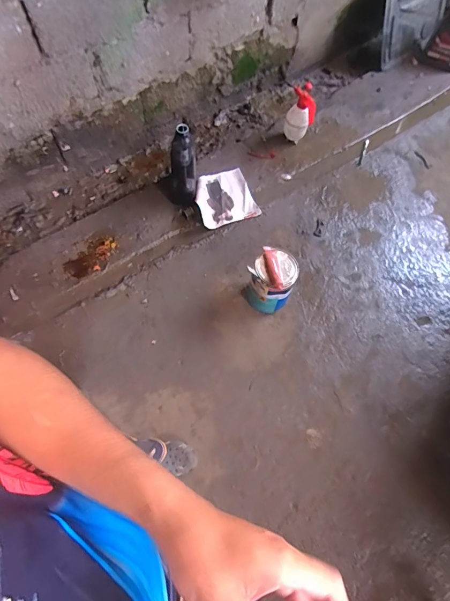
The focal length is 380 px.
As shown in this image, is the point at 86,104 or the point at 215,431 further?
the point at 86,104

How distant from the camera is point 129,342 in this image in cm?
140.7

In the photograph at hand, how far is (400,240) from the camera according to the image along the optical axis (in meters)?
1.607

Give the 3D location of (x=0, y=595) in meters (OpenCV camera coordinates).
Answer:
(-0.131, 0.172, 0.222)

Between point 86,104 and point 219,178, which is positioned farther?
point 219,178

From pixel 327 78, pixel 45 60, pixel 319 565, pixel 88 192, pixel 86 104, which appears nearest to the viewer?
pixel 319 565

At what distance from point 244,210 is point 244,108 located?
2.019 feet

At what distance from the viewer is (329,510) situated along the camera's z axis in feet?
3.965

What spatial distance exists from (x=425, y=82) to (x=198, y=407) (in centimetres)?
193.2

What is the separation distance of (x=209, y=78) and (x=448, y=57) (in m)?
1.222

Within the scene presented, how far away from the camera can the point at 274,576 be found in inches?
9.92

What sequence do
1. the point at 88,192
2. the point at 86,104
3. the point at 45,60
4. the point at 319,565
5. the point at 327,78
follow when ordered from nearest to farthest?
the point at 319,565
the point at 45,60
the point at 86,104
the point at 88,192
the point at 327,78

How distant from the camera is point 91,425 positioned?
11.95 inches

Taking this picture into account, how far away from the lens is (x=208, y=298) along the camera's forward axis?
147.4 cm

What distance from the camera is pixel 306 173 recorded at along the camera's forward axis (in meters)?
1.725

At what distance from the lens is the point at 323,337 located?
144.1 centimetres

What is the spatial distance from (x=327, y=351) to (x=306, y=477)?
441mm

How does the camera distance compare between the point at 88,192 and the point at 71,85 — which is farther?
the point at 88,192

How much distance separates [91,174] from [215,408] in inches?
44.96

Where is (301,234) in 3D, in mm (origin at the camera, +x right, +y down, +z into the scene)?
(321, -278, 1591)

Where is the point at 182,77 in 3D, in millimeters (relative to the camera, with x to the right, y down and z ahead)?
(-177, -926, 1577)

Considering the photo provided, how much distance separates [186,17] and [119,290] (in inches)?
40.16

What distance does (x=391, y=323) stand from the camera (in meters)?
1.466
